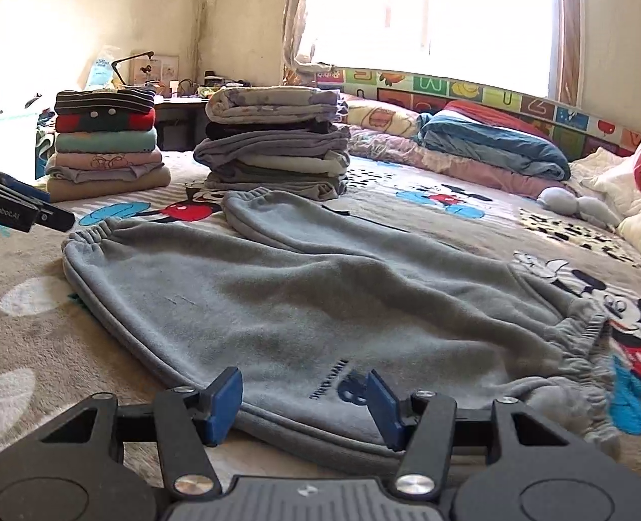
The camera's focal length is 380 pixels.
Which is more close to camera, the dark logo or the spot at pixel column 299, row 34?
The dark logo
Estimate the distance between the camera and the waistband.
Approximately 21.7 cm
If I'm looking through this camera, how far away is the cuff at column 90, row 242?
Approximately 32.6 cm
